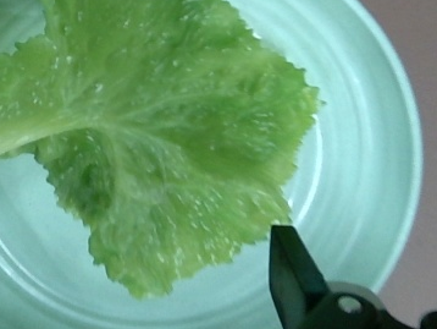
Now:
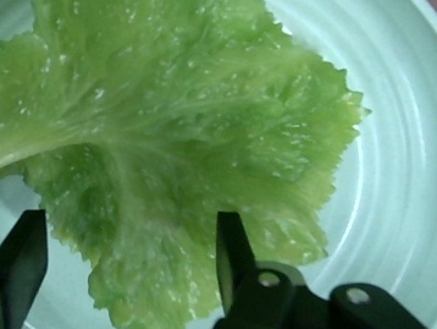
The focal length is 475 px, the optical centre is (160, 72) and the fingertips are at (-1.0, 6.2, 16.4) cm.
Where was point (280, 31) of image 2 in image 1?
[251, 35]
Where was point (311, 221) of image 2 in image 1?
[277, 194]
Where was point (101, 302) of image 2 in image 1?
[99, 259]
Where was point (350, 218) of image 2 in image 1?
[311, 192]
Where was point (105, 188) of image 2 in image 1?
[103, 166]
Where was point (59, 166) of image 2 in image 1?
[64, 147]
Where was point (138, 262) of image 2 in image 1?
[130, 226]
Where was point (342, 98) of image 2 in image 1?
[302, 92]
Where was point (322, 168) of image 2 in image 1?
[286, 150]
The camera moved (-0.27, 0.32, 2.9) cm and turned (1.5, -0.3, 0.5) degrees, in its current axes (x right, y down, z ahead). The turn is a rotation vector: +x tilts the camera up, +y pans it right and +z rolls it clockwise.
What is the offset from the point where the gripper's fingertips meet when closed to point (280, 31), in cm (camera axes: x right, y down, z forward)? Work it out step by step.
Same point in image 1: (251, 35)
Lens distortion: small
Corrected for the turn = (251, 35) rotated by (-1.5, 0.3, -0.5) degrees = (253, 47)
Disparity in x = 253 - 280 = -27 px
Pixels from centre = 253 - 160 = 93 px
Depth = (focal length · move right - pixels from centre · move ahead) / disparity = (475 · (-0.27) - 93 · 2.9) / (-27) = (-128.25 - 269.7) / (-27) = -397.95 / (-27) = 14.7 cm
Right of the camera = (x - centre x) · depth / focal length = (280 - 160) · 14.7 / 475 = 3.7 cm
Down from the camera = (y - centre y) · depth / focal length = (31 - 72) · 14.7 / 475 = -1.3 cm
From the fingertips = (right, down, depth) - fingertips = (3.7, -1.3, 14.7) - (-1.0, 6.2, 16.4) = (4.7, -7.5, -1.7) cm
Between the fingers? no
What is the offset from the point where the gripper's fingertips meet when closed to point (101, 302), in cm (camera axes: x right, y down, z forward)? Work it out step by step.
Same point in image 1: (99, 259)
Lens distortion: small
Corrected for the turn = (99, 259) rotated by (-1.5, 0.3, -0.5) degrees = (103, 274)
Disparity in y = 274 - 302 = -28 px
Pixels from centre = 274 - 72 = 202 px
Depth = (focal length · move down - pixels from centre · move ahead) / disparity = (475 · 0.32 - 202 · 2.9) / (-28) = (152 - 585.8) / (-28) = -433.8 / (-28) = 15.5 cm
Right of the camera = (x - centre x) · depth / focal length = (101 - 160) · 15.5 / 475 = -1.9 cm
Down from the camera = (y - centre y) · depth / focal length = (302 - 72) · 15.5 / 475 = 7.5 cm
From the fingertips = (right, down, depth) - fingertips = (-1.9, 7.5, 15.5) - (-1.0, 6.2, 16.4) = (-0.9, 1.3, -0.9) cm
Between the fingers? maybe
